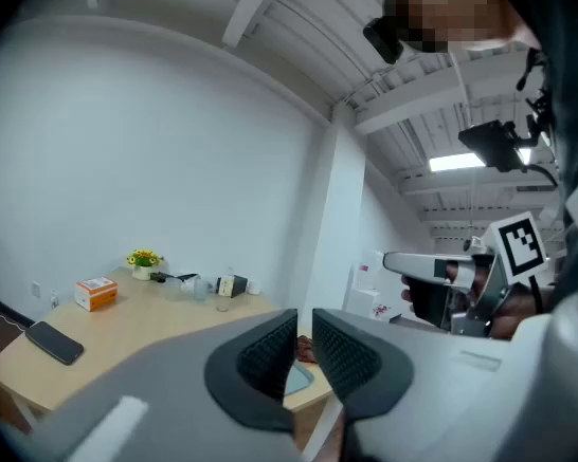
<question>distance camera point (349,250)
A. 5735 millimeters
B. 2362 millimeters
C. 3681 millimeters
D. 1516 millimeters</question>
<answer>D. 1516 millimeters</answer>
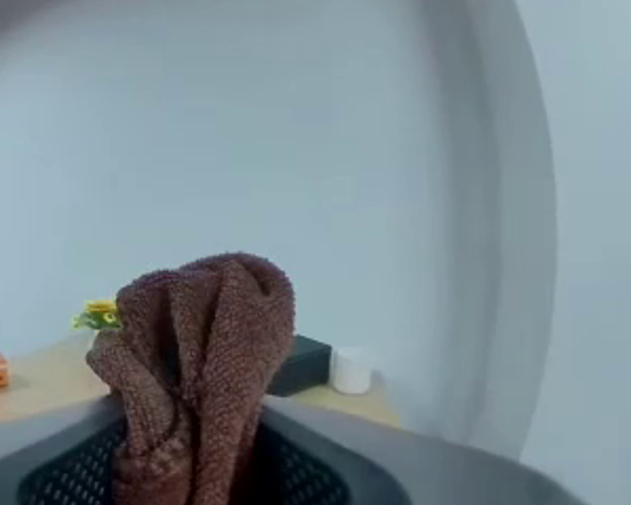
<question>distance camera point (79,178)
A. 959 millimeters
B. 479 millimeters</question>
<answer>A. 959 millimeters</answer>
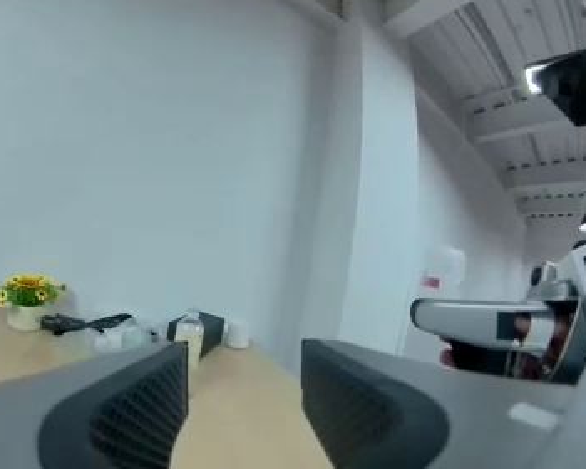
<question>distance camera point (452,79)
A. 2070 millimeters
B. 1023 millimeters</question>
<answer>A. 2070 millimeters</answer>
